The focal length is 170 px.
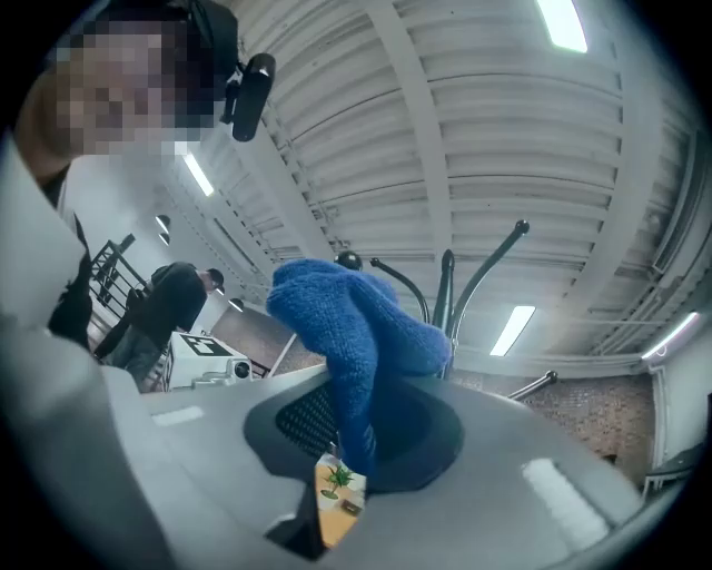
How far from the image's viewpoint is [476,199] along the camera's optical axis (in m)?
1.18

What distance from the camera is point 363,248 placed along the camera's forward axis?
2188 millimetres

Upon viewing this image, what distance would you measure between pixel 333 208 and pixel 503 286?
88.48 inches

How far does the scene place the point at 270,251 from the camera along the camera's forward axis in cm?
322.5

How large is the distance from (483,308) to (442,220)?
1.65 m

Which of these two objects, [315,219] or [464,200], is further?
[315,219]

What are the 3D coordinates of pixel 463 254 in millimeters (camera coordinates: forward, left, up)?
(1629, -1125, 305)

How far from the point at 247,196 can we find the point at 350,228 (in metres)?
1.85

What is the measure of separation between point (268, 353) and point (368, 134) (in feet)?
16.86

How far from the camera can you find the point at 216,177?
2.13 meters

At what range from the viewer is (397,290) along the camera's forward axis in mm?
2554

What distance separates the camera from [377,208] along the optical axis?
65.78 inches

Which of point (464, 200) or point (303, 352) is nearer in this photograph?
point (464, 200)

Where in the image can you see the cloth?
(357, 334)

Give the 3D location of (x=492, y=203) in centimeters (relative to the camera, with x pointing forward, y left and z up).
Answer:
(113.1, -113.6, 67.7)

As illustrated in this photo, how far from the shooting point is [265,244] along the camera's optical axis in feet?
10.21

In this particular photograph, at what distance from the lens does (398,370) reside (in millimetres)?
83

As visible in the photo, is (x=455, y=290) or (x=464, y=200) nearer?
(x=464, y=200)
